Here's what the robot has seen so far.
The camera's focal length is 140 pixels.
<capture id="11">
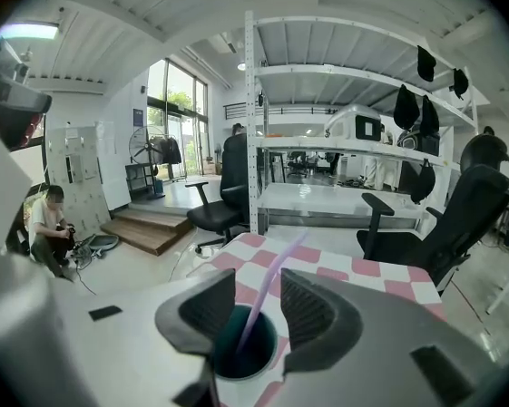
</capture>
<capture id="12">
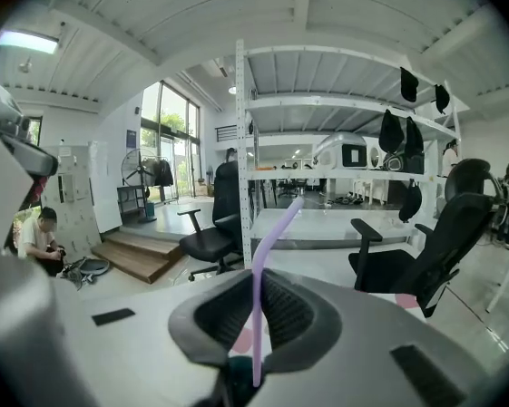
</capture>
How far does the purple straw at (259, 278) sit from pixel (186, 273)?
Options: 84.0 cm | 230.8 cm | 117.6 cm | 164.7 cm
164.7 cm
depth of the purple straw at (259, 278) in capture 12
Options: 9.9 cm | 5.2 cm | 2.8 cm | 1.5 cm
9.9 cm
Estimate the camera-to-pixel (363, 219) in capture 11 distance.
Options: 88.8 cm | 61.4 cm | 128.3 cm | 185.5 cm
128.3 cm
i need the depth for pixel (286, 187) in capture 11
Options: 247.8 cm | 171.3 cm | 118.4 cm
118.4 cm
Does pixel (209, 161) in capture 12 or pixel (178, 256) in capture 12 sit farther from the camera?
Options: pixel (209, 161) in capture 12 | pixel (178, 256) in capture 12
pixel (209, 161) in capture 12
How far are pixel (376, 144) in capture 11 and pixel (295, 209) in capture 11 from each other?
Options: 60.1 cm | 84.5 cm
60.1 cm
